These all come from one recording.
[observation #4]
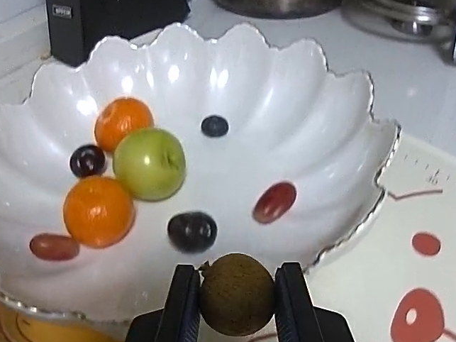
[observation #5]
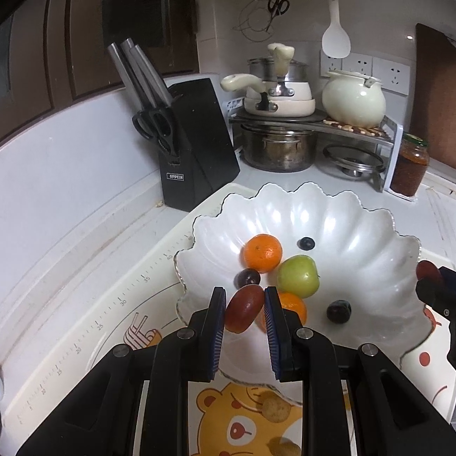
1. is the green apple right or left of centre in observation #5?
right
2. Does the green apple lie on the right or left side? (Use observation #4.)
left
